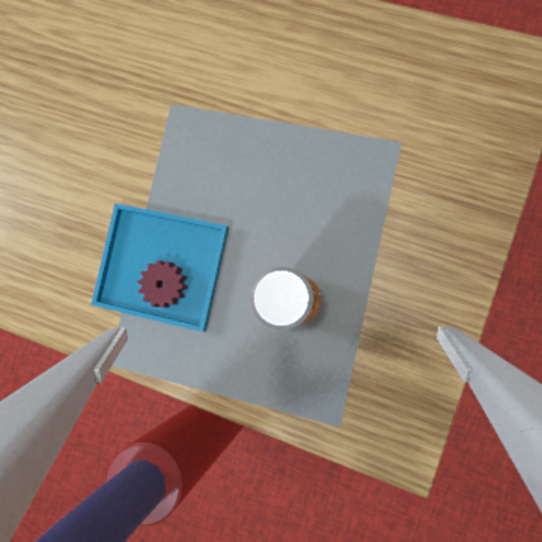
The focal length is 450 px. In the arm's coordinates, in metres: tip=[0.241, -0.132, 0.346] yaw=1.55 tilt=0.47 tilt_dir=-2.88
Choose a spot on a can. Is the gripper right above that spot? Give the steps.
Can: pixel (285, 298)
Spot straight below the gripper: (327, 312)
Error right in the image ≈ -0.029 m
Error up in the image ≈ 0.013 m
Image right, in the arm's axes = (cos(yaw), sin(yaw)) = (cos(1.55), sin(1.55)) = (0.021, 1.000)
Image up, in the arm's axes = (-sin(yaw), cos(yaw)) = (-1.000, 0.021)
Move = error right × image right + error up × image up = -0.029 × (0.021, 1.000) + 0.013 × (-1.000, 0.021) = (-0.014, -0.029) m
Target = tip + move = (0.241, -0.132) + (-0.014, -0.029) = (0.227, -0.161) m
Length of the move = √((-0.014)² + (-0.029)²) = 0.032 m
Lined up (within 0.02 m)? 0.032 ≥ 0.02, so no
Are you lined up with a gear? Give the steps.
Gear: pixel (157, 288)
Spot straight below the gripper: (327, 312)
Error right in the image ≈ -0.191 m
Error up in the image ≈ 0.027 m
Image right, in the arm's axes = (cos(yaw), sin(yaw)) = (cos(1.55), sin(1.55)) = (0.021, 1.000)
Image up, in the arm's axes = (-sin(yaw), cos(yaw)) = (-1.000, 0.021)
Move = error right × image right + error up × image up = -0.191 × (0.021, 1.000) + 0.027 × (-1.000, 0.021) = (-0.031, -0.190) m
Target = tip + move = (0.241, -0.132) + (-0.031, -0.190) = (0.210, -0.322) m
Length of the move = √((-0.031)² + (-0.190)²) = 0.193 m
Lined up (within 0.02 m)? 0.193 ≥ 0.02, so no
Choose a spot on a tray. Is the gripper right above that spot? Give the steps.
Tray: pixel (152, 244)
Spot straight below the gripper: (327, 312)
Error right in the image ≈ -0.205 m
Error up in the image ≈ 0.080 m
Image right, in the arm's axes = (cos(yaw), sin(yaw)) = (cos(1.55), sin(1.55)) = (0.021, 1.000)
Image up, in the arm's axes = (-sin(yaw), cos(yaw)) = (-1.000, 0.021)
Move = error right × image right + error up × image up = -0.205 × (0.021, 1.000) + 0.080 × (-1.000, 0.021) = (-0.084, -0.203) m
Target = tip + move = (0.241, -0.132) + (-0.084, -0.203) = (0.157, -0.335) m
Length of the move = √((-0.084)² + (-0.203)²) = 0.220 m
Lined up (within 0.02 m)? 0.220 ≥ 0.02, so no
